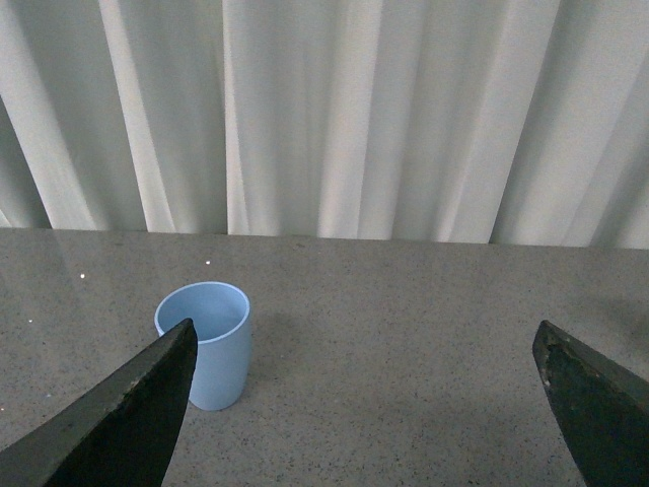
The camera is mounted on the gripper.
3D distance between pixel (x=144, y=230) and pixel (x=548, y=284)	64.9cm
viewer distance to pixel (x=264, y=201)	63.1cm
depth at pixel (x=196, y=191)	64.5cm
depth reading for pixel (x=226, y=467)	33.7cm
